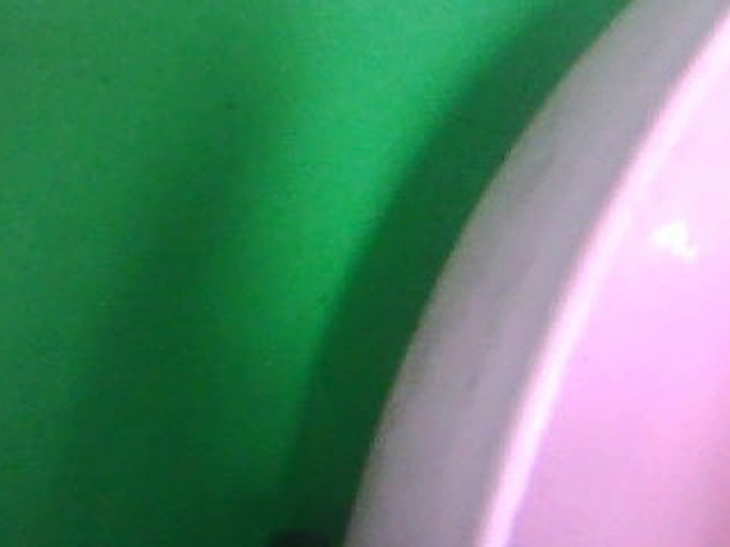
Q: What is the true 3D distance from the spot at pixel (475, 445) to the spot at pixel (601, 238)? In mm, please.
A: 20 mm
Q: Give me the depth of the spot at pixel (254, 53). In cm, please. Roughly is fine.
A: 11 cm
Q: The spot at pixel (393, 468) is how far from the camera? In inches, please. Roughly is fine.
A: 4 in
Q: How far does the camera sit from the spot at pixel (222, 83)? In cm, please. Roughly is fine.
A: 11 cm
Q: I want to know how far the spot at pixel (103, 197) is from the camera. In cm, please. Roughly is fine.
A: 11 cm
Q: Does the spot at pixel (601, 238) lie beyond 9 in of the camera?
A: no
